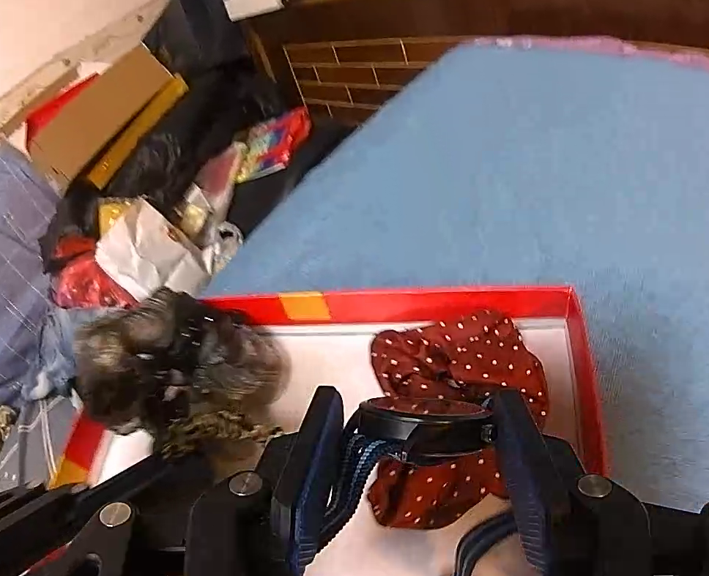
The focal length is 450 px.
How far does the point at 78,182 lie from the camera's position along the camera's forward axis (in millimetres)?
839

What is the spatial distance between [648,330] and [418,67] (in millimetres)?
756

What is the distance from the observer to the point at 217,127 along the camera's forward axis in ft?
3.20

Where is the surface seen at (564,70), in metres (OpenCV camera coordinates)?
(0.227, -0.245, 0.420)

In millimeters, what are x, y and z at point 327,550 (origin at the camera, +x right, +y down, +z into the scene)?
(-15, 109, 165)

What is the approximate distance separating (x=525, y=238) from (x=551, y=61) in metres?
0.32

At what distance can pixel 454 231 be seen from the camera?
0.29 meters

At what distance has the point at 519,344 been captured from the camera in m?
0.18

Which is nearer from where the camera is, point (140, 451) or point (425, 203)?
point (140, 451)

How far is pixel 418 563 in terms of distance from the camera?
15.2 cm

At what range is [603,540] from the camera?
5.5 cm

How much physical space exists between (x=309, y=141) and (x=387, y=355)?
83.9 centimetres

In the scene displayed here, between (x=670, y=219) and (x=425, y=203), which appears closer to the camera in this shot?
(x=670, y=219)

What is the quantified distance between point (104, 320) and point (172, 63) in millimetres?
1164

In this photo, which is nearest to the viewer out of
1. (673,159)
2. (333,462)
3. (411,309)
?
(333,462)

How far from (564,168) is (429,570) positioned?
0.28 metres

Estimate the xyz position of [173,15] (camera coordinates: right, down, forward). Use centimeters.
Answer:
(-52.8, -74.1, 101.0)

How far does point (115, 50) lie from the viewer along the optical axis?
1179 mm

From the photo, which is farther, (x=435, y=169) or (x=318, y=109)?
(x=318, y=109)

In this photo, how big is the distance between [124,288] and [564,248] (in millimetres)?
763

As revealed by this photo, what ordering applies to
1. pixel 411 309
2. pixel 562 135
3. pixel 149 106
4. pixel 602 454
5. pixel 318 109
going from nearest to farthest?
pixel 602 454, pixel 411 309, pixel 562 135, pixel 149 106, pixel 318 109

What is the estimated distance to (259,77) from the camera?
1106mm

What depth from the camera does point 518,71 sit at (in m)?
0.44
